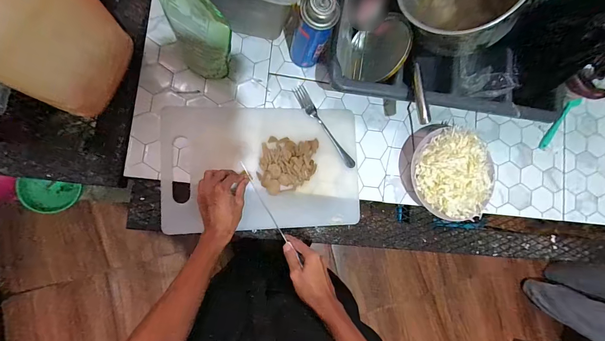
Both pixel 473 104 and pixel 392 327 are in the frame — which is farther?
pixel 392 327

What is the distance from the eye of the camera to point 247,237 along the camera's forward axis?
0.604m

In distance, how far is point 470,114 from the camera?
707 mm

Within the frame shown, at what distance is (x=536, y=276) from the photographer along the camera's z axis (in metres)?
1.456

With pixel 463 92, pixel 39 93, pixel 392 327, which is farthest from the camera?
pixel 392 327

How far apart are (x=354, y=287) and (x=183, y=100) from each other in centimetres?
114.4

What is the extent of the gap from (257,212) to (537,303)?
162.8cm

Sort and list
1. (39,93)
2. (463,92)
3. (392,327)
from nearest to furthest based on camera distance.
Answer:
(39,93) < (463,92) < (392,327)

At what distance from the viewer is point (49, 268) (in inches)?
47.11

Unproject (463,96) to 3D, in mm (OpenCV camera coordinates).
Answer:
(326, -149, 602)

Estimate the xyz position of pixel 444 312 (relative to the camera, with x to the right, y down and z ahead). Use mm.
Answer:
(701, 699, 1466)

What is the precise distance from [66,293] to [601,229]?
180.8 cm

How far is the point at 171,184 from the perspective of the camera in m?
0.584

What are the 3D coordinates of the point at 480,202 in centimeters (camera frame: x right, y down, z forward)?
(37.7, 6.7, 63.2)

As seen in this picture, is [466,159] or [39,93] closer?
[39,93]

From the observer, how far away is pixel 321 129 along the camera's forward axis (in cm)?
64.1

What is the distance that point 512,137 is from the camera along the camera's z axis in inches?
28.25

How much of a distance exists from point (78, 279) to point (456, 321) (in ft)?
5.661

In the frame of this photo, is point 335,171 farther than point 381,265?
No

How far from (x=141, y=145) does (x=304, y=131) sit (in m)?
0.326

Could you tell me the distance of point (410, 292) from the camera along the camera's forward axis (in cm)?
143.3

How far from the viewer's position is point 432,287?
1.450 meters

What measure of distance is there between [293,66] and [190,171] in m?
0.311
